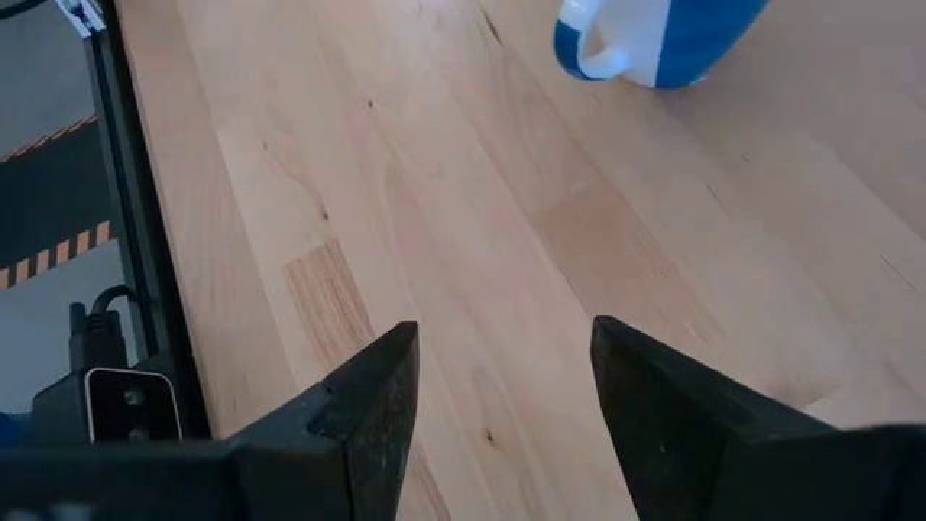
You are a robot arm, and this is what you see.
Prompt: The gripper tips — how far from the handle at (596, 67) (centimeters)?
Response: 15.8 cm

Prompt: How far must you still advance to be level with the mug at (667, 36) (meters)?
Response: 0.128 m

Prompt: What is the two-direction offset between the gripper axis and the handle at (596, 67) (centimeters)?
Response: 5.1 cm right and 6.4 cm up

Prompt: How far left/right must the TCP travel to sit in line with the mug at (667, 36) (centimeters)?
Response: 7.8 cm right

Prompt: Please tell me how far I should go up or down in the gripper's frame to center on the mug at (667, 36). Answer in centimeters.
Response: 7.6 cm up

